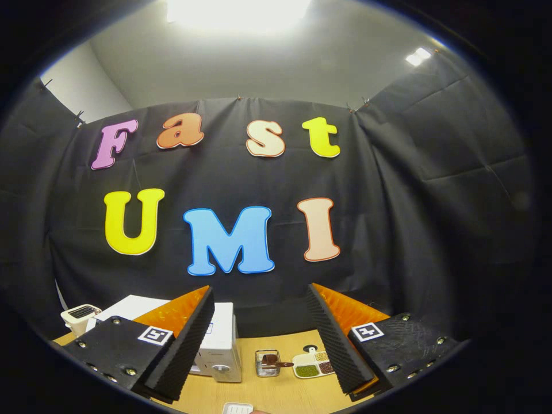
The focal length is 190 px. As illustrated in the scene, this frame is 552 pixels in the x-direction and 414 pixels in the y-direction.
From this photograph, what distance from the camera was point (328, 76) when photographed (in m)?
1.49

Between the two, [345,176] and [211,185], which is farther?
[345,176]

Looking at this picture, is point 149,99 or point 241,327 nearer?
point 241,327

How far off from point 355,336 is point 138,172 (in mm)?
873

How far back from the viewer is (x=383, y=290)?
28.10 inches

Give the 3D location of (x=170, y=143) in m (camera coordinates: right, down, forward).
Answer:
(-0.462, -0.328, 0.685)

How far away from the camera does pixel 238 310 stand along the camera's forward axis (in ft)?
2.08

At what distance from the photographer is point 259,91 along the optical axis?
1.76 meters

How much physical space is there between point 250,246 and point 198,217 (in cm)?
24.5

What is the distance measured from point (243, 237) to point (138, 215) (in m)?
0.45

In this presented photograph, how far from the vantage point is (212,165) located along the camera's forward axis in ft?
2.41

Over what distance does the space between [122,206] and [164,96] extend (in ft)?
6.26

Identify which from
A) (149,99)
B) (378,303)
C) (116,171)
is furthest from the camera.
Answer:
(149,99)

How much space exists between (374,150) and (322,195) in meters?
0.44

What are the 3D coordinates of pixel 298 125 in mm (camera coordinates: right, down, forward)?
(130, -490, 897)

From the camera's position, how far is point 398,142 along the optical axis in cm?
70.2

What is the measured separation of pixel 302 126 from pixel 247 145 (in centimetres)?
33.8

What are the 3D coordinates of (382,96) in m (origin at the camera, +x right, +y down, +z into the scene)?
(0.608, -0.685, 0.718)

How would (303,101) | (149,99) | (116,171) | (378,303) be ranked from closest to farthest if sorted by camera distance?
(116,171), (378,303), (303,101), (149,99)

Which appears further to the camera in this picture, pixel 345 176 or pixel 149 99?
pixel 149 99

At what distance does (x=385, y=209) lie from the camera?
31.82 inches

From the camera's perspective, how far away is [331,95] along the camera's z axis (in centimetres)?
180.4

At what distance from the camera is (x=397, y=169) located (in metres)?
0.74
